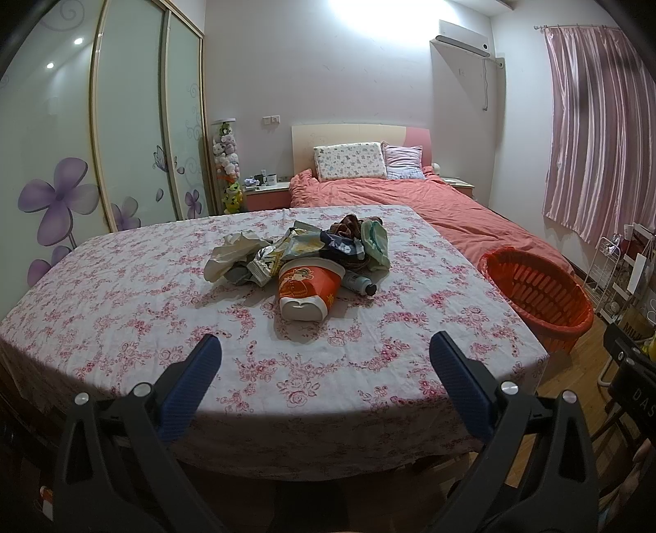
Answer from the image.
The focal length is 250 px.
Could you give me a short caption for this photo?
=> A paper cup and crumpled wrappers sit on a floral-covered surface in a bedroom.
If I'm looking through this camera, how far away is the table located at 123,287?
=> 14.3 inches
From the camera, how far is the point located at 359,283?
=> 13.3 inches
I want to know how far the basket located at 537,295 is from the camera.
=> 17.7 inches
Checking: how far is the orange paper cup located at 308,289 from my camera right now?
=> 11.9 inches
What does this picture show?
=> It shows a bedroom with a pink bed, striped curtains and flower-decorated wardrobe doors, seen past a gripper facing a floral cloth with a paper cup and a pile of crumpled items on it.
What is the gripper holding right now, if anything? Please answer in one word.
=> Nothing
